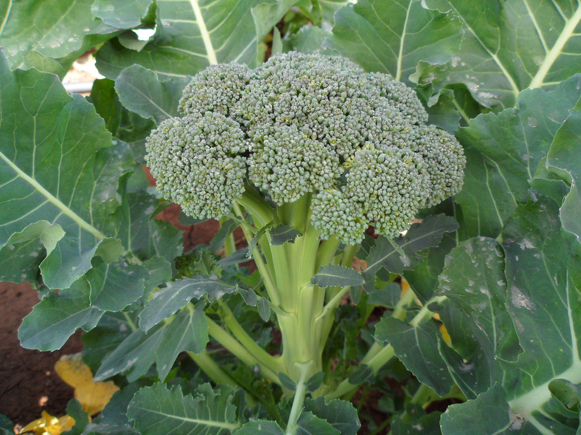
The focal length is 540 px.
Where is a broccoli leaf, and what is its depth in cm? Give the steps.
Location: (181, 297)
Edge pixels: (139, 315), (236, 285)
Span in pixels = √((236 - 139)² + (315 - 285)²) = 102 px
Actual span ≈ 5.0 cm
Distance = focal length · actual span / span in pixels = 540 · 5.0 / 102 = 26.5 cm
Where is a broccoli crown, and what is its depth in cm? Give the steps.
Location: (306, 145)
Edge pixels: (155, 131), (464, 161)
Span in pixels = √((464 - 155)² + (161 - 131)²) = 310 px
Actual span ≈ 15.4 cm
Distance = focal length · actual span / span in pixels = 540 · 15.4 / 310 = 26.8 cm
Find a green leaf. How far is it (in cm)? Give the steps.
Location: (480, 312)
Edge pixels: (474, 238), (484, 390)
Span in pixels = √((484 - 474)² + (390 - 238)²) = 152 px
Actual span ≈ 8.1 cm
Distance = focal length · actual span / span in pixels = 540 · 8.1 / 152 = 28.8 cm
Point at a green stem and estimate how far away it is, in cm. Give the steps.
Location: (259, 261)
Edge pixels: (235, 203), (277, 304)
Span in pixels = √((277 - 235)² + (304 - 203)²) = 109 px
Actual span ≈ 6.6 cm
Distance = focal length · actual span / span in pixels = 540 · 6.6 / 109 = 32.7 cm
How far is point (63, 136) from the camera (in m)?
0.30
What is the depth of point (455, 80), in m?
0.35
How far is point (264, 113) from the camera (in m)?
0.27
